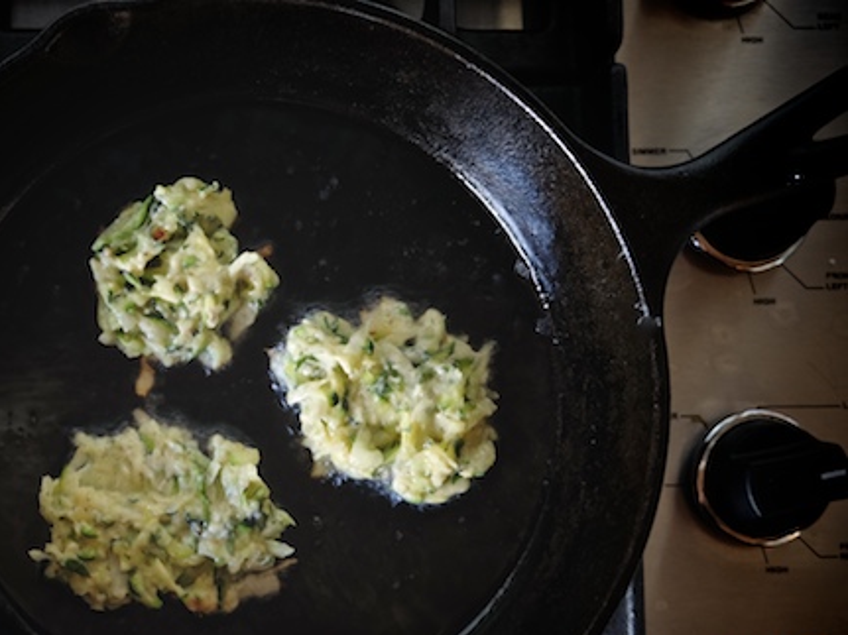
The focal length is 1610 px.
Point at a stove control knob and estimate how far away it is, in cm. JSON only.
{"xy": [764, 476], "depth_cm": 63.9}
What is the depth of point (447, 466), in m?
0.71
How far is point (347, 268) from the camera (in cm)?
72.7
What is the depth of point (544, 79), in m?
0.70
